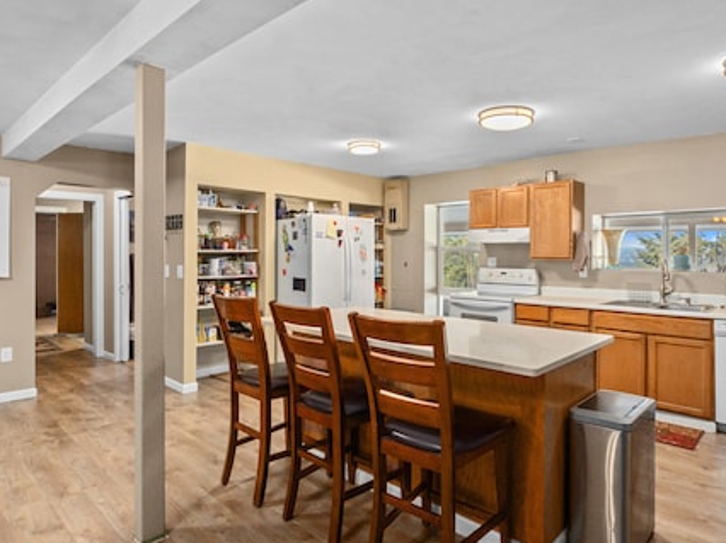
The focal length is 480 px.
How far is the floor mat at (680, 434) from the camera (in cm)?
361.9
